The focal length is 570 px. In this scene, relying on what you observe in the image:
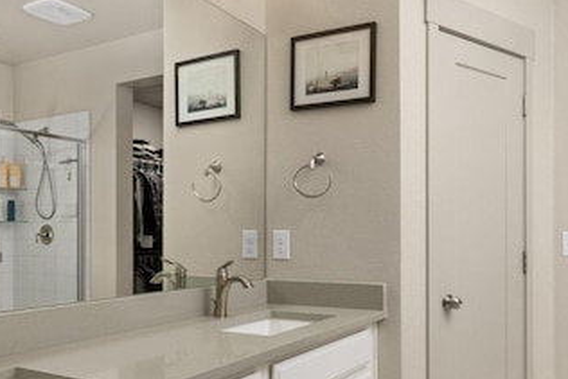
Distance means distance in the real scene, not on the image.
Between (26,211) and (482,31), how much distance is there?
1.95 meters

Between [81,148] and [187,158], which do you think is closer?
[81,148]

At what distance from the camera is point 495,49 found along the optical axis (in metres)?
2.59

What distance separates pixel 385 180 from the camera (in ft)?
7.23

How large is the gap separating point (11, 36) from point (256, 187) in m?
1.13

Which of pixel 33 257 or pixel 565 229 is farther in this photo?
pixel 565 229

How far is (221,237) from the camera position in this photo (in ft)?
7.56

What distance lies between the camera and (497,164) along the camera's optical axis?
2.55 metres

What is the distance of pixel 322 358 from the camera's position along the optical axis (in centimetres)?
174

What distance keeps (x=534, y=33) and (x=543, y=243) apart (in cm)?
101

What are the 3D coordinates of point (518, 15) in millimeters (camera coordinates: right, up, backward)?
(1103, 807, -2712)

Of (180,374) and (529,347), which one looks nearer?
(180,374)

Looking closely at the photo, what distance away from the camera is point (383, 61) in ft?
7.42

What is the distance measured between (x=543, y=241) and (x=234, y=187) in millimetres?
1535

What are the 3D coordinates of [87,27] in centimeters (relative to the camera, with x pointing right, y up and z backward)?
(-58, 47, -181)

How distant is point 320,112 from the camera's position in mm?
2408

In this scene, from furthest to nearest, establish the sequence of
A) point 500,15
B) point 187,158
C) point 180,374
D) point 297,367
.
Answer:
point 500,15
point 187,158
point 297,367
point 180,374

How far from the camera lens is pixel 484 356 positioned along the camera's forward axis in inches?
95.0

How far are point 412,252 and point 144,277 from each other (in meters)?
1.00

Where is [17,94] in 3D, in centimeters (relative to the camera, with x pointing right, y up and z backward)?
(-70, 24, -161)

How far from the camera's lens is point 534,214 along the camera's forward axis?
2.67m

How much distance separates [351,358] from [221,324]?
469 mm

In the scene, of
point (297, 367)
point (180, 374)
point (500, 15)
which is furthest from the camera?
point (500, 15)
